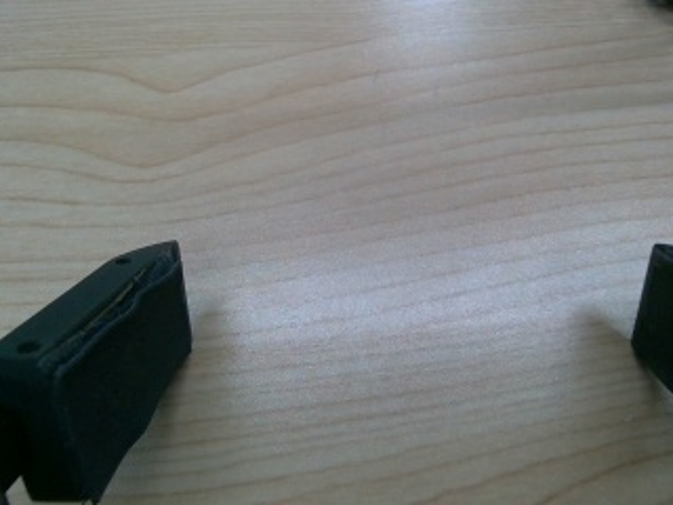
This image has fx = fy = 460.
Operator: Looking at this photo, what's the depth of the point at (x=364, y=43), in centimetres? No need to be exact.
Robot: roughly 13 centimetres
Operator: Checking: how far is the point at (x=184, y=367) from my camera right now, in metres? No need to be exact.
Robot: roughly 0.10 metres
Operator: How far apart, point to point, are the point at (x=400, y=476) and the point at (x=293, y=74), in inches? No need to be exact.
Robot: roughly 4 inches
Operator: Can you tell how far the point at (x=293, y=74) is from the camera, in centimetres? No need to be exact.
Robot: roughly 13 centimetres
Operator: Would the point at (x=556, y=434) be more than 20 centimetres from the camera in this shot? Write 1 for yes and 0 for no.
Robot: 0
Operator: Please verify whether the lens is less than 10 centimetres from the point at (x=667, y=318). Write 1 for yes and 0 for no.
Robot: 1
